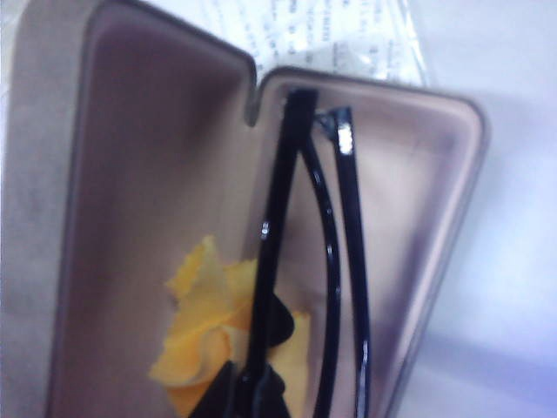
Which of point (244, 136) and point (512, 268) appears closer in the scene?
point (512, 268)

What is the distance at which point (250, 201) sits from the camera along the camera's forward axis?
0.428ft

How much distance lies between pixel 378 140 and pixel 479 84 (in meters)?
0.029

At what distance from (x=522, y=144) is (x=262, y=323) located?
7.8 cm

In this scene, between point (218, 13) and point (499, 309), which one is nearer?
point (499, 309)

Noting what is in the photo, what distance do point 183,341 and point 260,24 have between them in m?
0.099

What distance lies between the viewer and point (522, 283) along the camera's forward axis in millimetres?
101

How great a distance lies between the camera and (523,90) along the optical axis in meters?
0.098

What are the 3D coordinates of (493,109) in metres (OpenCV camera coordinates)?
(0.053, -0.026, 0.102)

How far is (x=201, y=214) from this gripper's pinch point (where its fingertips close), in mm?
56

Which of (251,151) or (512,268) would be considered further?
(251,151)

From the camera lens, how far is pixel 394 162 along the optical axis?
0.113 meters

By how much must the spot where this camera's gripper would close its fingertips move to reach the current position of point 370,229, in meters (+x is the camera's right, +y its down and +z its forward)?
(0.035, -0.032, 0.027)

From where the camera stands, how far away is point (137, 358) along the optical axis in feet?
0.401

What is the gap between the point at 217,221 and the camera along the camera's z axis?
0.135 meters

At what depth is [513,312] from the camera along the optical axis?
0.102 m

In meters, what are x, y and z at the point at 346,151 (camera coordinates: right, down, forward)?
(0.017, -0.016, 0.107)

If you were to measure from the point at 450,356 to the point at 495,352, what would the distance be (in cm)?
1.2

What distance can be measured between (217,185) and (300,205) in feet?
0.096

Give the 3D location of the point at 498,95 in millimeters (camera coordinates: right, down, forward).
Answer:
(54, -29, 101)

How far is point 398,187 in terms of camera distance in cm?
11.5

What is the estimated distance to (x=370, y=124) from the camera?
113mm

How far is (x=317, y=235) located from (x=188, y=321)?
1.87 inches
